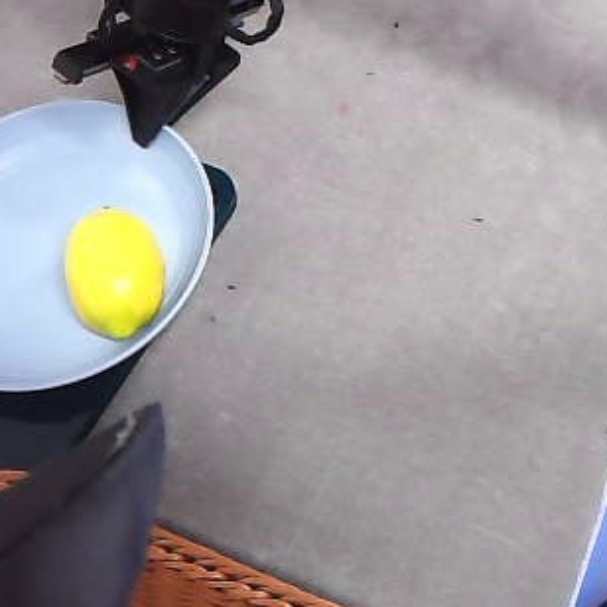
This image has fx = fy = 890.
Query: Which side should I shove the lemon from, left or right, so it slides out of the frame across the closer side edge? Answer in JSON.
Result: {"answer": "right"}
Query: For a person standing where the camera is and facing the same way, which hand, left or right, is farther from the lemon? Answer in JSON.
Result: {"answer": "right"}
